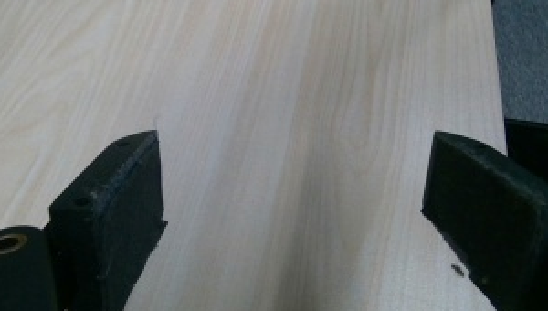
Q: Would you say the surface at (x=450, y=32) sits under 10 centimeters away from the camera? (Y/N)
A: N
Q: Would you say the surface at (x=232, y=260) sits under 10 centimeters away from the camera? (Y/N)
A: N
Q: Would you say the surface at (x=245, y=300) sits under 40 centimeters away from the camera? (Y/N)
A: Y
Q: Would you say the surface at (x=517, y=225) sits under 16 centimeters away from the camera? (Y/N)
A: Y
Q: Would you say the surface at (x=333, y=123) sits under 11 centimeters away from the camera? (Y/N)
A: N
